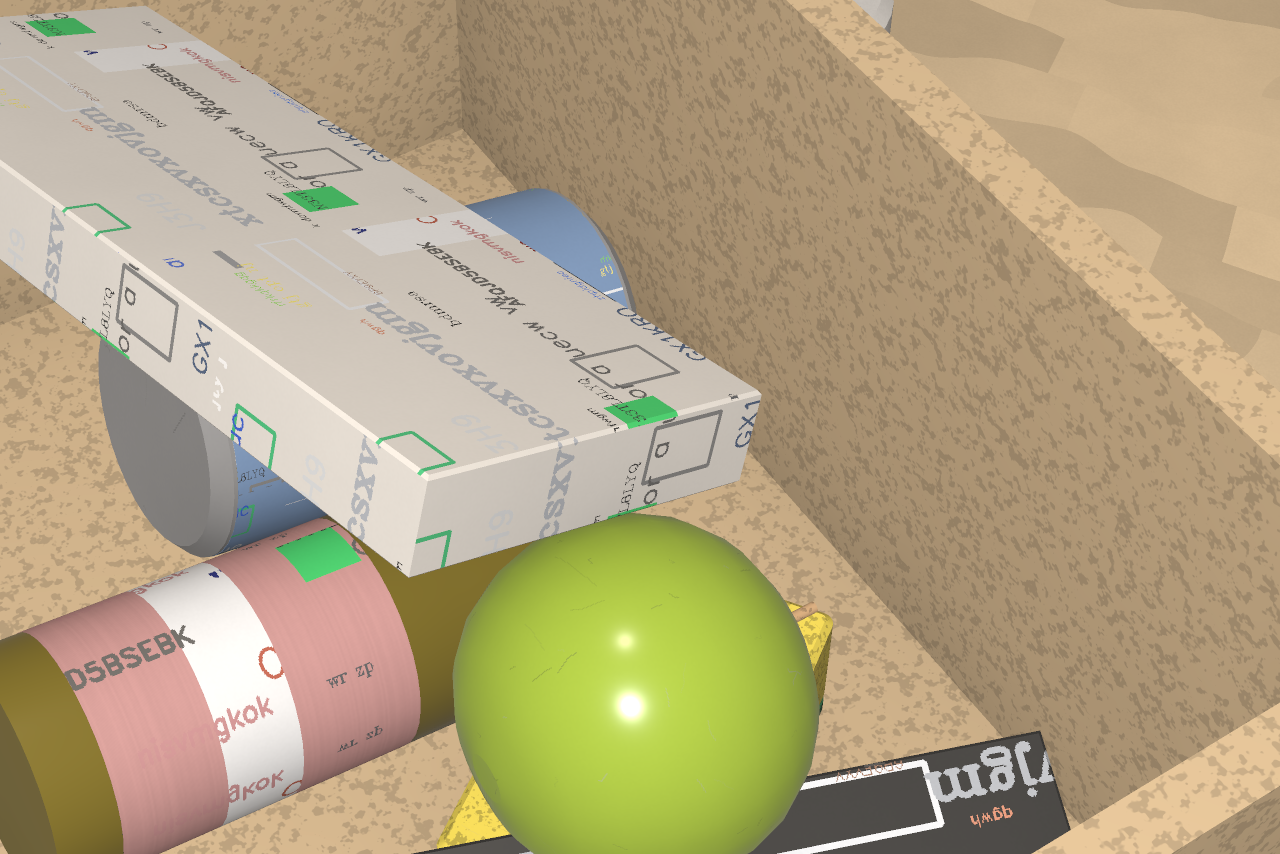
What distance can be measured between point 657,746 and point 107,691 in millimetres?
133

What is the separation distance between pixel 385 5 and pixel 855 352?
0.668 ft

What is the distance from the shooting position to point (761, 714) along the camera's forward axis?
480 mm

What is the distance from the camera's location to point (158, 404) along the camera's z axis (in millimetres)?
578

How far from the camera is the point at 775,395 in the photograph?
2.225 feet

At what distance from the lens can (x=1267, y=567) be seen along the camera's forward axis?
1.672 ft

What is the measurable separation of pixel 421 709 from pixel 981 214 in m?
0.171

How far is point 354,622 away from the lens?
0.558 metres

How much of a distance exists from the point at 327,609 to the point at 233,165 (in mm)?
104

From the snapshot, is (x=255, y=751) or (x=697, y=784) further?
(x=255, y=751)

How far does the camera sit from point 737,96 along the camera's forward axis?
2.044 feet

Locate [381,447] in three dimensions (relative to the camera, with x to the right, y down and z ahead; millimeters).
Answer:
(-49, 4, 464)

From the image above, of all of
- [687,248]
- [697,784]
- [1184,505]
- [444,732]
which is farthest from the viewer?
[687,248]

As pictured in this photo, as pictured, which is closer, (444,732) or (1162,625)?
(1162,625)

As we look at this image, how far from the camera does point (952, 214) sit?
55.8 cm

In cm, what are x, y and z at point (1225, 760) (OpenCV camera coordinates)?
(10.6, 6.0, 44.6)

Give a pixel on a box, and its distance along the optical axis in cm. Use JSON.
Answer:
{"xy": [338, 302], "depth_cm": 51.4}

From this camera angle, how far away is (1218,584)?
0.528 meters
